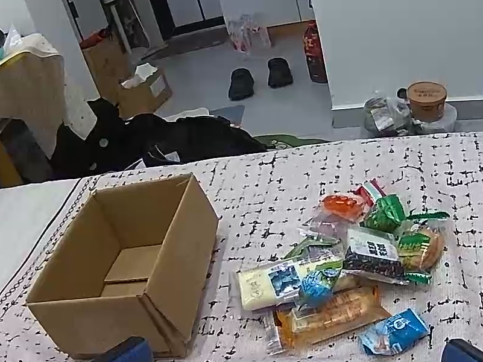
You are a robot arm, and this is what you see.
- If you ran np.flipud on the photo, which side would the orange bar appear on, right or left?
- Right.
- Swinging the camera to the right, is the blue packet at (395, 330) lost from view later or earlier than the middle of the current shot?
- Later.
